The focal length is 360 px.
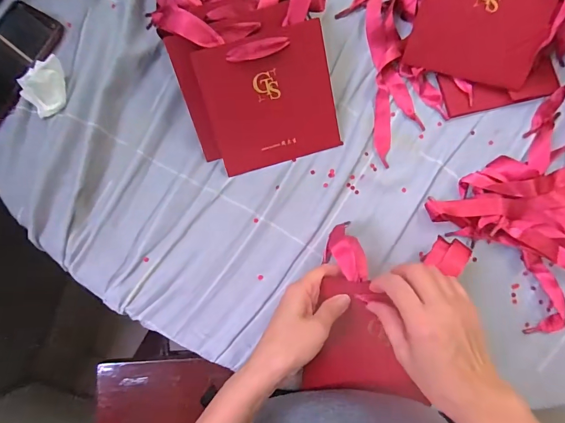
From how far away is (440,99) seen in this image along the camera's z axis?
0.44 metres

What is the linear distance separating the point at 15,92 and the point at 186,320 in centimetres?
34.7

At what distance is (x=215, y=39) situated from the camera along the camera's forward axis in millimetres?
368

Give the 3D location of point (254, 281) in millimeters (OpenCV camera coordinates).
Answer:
(-32, 80, 407)

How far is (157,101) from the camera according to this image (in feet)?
1.43

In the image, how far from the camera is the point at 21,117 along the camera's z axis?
422 mm

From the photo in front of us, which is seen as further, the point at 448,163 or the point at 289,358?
the point at 448,163

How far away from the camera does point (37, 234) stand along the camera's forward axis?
1.336ft

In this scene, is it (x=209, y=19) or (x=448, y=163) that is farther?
(x=448, y=163)

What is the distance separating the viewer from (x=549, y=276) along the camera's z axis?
405 millimetres

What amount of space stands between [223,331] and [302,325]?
13.0 centimetres

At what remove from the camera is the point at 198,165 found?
0.42 m

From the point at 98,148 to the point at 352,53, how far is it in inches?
12.95

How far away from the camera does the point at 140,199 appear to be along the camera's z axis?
418 mm

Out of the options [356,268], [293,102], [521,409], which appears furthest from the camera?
[293,102]

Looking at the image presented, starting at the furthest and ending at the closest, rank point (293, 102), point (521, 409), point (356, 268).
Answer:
point (293, 102), point (356, 268), point (521, 409)

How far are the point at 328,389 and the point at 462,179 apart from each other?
27.9 cm

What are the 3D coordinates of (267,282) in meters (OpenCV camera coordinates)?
(-0.018, 0.082, 0.407)

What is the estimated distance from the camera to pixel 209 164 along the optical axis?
1.396 feet

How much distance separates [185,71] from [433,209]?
311 mm

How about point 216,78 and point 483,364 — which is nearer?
point 483,364

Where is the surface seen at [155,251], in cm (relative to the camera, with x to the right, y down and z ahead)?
(-14.8, 4.6, 41.0)

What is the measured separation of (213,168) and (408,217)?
0.24 metres
